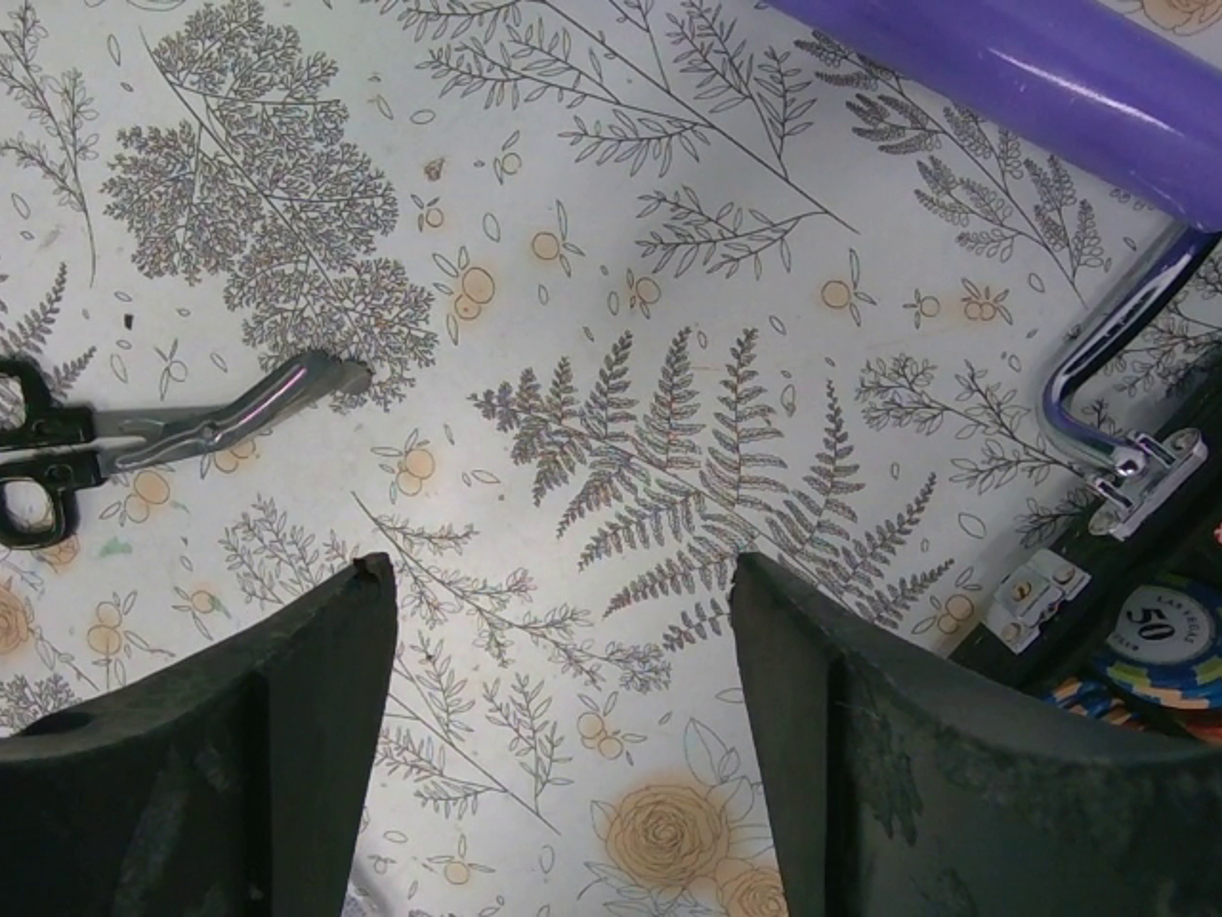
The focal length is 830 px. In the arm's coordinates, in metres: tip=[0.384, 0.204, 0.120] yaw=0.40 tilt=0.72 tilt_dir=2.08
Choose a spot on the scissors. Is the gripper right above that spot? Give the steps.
Scissors: at (180, 430)
Going straight down, the gripper lands at: (604, 466)
Offset right in the image ≈ -0.141 m
Offset up in the image ≈ 0.012 m
Image right, in the arm's axes = (cos(yaw), sin(yaw)) = (cos(0.40), sin(0.40)) = (0.921, 0.389)
Image up, in the arm's axes = (-sin(yaw), cos(yaw)) = (-0.389, 0.921)
Move = offset right × image right + offset up × image up = -0.141 × (0.921, 0.389) + 0.012 × (-0.389, 0.921) = (-0.135, -0.044) m
Target = tip + move = (0.384, 0.204) + (-0.135, -0.044) = (0.249, 0.160) m
Distance to move = √((-0.135)² + (-0.044)²) = 0.142 m
Lined up (within 0.02 m)? 0.142 ≥ 0.02, so no
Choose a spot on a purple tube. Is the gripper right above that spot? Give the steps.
Purple tube: at (1062, 71)
Going straight down, the gripper lands at: (604, 466)
Offset right in the image ≈ 0.113 m
Offset up in the image ≈ 0.104 m
Image right, in the arm's axes = (cos(yaw), sin(yaw)) = (cos(0.40), sin(0.40)) = (0.921, 0.389)
Image up, in the arm's axes = (-sin(yaw), cos(yaw)) = (-0.389, 0.921)
Move = offset right × image right + offset up × image up = 0.113 × (0.921, 0.389) + 0.104 × (-0.389, 0.921) = (0.064, 0.140) m
Target = tip + move = (0.384, 0.204) + (0.064, 0.140) = (0.448, 0.344) m
Distance to move = √(0.064² + 0.140²) = 0.154 m
Lined up (within 0.02 m)? 0.154 ≥ 0.02, so no
